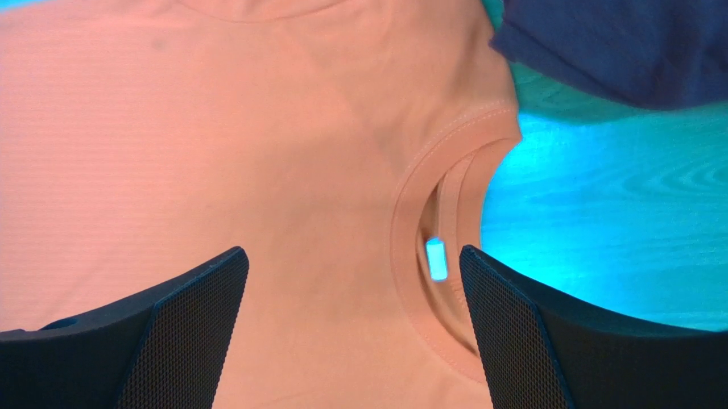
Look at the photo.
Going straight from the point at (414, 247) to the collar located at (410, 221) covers 1.9cm.
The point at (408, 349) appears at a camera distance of 27.6cm.
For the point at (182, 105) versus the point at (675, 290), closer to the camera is the point at (675, 290).
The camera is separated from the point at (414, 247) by 26.4cm.
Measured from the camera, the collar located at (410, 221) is 26.2cm away.
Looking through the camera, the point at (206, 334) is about 11.3cm away.
